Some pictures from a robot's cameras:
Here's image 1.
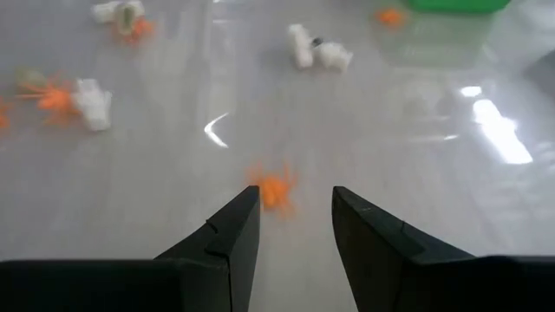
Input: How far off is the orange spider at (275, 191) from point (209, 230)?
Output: The real-world distance between point (209, 230) and the orange spider at (275, 191) is approximately 8 centimeters.
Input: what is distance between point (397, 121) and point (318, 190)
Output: Between point (397, 121) and point (318, 190), the distance is 8 centimeters.
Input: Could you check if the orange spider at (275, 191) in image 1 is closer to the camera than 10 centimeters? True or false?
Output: false
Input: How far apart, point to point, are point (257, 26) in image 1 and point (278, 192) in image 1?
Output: The vector from point (257, 26) in image 1 to point (278, 192) in image 1 has a length of 15 centimeters.
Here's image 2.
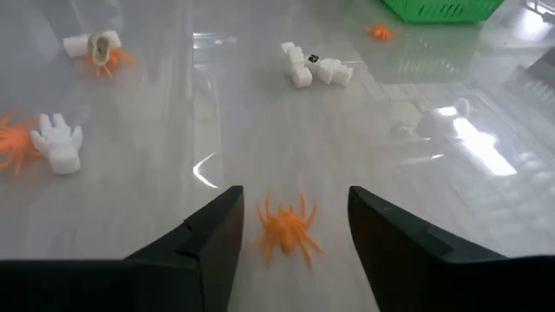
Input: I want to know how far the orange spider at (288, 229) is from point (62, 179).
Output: The distance of the orange spider at (288, 229) from point (62, 179) is about 11 centimeters.
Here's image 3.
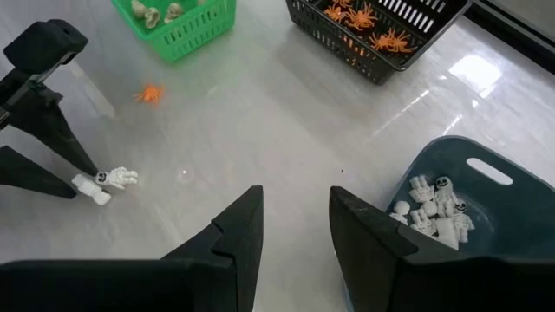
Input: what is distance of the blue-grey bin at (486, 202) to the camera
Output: The camera's distance to the blue-grey bin at (486, 202) comes out to 23 centimeters.
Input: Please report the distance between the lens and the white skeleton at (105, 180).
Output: The white skeleton at (105, 180) appears at a camera distance of 26 centimeters.
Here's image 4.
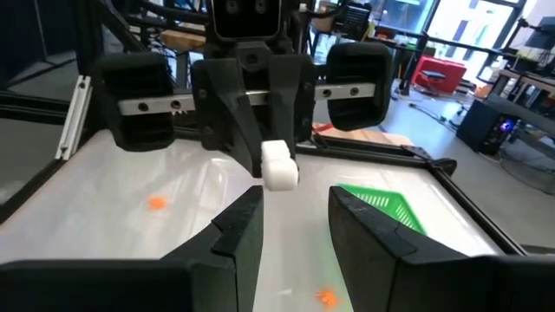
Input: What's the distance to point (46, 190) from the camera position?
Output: The depth of point (46, 190) is 40 centimeters.
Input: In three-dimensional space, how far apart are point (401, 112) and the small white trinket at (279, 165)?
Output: Between point (401, 112) and the small white trinket at (279, 165), the distance is 405 centimeters.
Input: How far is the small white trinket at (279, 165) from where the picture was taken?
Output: Seen from the camera, the small white trinket at (279, 165) lies at a depth of 12 centimeters.
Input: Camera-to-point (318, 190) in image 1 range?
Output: From the lens, point (318, 190) in image 1 is about 15 centimeters away.
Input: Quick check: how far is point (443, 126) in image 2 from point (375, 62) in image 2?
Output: The straight-line distance between point (443, 126) in image 2 and point (375, 62) in image 2 is 8 centimeters.
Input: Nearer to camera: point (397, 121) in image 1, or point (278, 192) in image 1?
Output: In the depth comparison of point (397, 121) in image 1 and point (278, 192) in image 1, the closer one is point (278, 192) in image 1.
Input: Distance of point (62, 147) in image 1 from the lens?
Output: Point (62, 147) in image 1 is at a depth of 15 centimeters.
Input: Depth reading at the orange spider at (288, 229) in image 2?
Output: By my estimate, the orange spider at (288, 229) in image 2 is 12 centimeters from the camera.
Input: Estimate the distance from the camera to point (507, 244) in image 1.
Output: The distance between the lens and point (507, 244) in image 1 is 14 centimeters.
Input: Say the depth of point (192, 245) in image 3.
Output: By my estimate, point (192, 245) in image 3 is 6 centimeters from the camera.
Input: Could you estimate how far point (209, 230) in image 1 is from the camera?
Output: Point (209, 230) in image 1 is at a depth of 7 centimeters.
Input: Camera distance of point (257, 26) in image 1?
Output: The distance from the camera to point (257, 26) in image 1 is 23 centimeters.
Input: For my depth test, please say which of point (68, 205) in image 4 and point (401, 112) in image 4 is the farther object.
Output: Between point (68, 205) in image 4 and point (401, 112) in image 4, the more distant from the lens is point (401, 112) in image 4.
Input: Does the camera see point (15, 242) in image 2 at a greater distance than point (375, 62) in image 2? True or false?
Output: false
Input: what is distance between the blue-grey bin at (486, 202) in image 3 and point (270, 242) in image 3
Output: The blue-grey bin at (486, 202) in image 3 and point (270, 242) in image 3 sit about 18 centimeters from each other.
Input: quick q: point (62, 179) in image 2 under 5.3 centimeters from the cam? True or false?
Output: false
